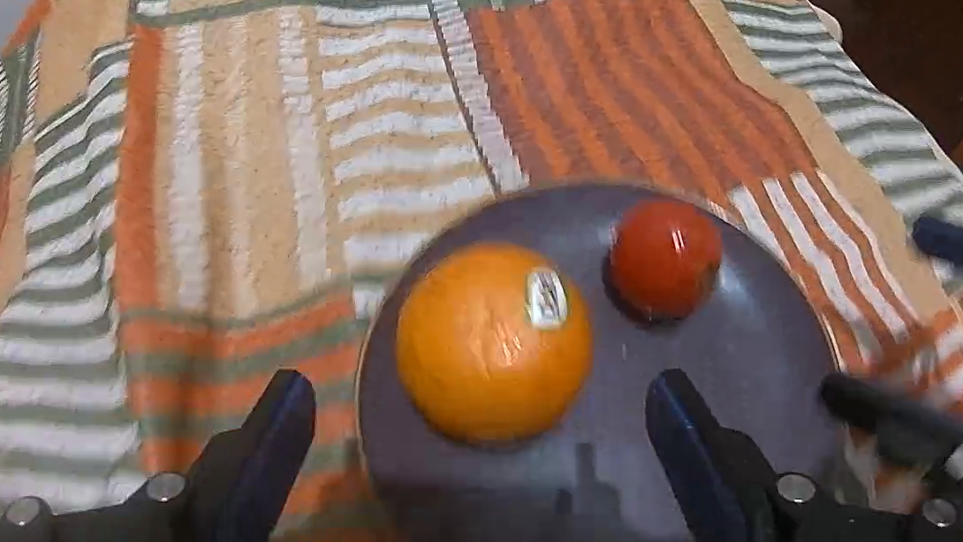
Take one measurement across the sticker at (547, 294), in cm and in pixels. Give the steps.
Physical span: about 2.0 cm
Endpoints: (547, 268), (547, 330)
Span in the image = 330 - 268 = 62 px
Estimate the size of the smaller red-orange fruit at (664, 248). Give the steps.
Physical span: about 4.8 cm
Endpoints: (657, 323), (670, 201)
Span in the image = sqrt((670 - 657)^2 + (323 - 201)^2) = 123 px
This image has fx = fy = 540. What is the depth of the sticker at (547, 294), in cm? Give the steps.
Depth = focal length * physical span / span in the image = 540 * 2.0 / 62 = 17.4 cm
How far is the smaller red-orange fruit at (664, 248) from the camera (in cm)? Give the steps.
Depth = focal length * physical span / span in the image = 540 * 4.8 / 123 = 21.1 cm
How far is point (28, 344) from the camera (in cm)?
19.5
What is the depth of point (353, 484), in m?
0.180
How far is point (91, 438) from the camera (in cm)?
17.8
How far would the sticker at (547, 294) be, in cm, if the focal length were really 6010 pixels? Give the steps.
Depth = focal length * physical span / span in the image = 6010 * 2.0 / 62 = 193.9 cm
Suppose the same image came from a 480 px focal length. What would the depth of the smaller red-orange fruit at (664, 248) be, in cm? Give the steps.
Depth = focal length * physical span / span in the image = 480 * 4.8 / 123 = 18.7 cm
